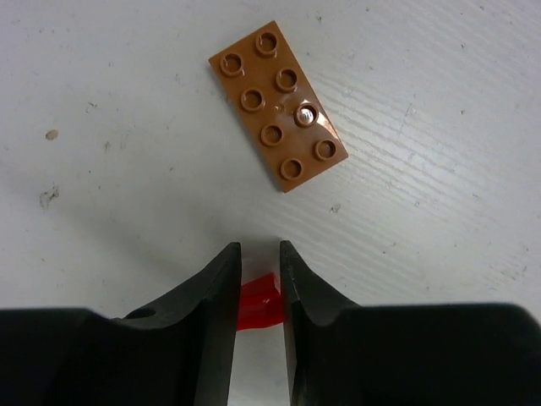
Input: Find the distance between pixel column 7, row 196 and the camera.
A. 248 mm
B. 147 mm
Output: B.
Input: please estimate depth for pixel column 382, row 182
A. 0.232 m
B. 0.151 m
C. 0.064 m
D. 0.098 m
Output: B.
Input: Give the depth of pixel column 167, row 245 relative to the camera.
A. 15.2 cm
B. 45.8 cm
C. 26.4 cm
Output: A.
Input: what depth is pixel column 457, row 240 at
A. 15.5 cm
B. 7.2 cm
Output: A.
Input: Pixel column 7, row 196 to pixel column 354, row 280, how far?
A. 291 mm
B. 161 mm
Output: B.
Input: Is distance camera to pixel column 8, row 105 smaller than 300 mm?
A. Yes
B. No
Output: A.
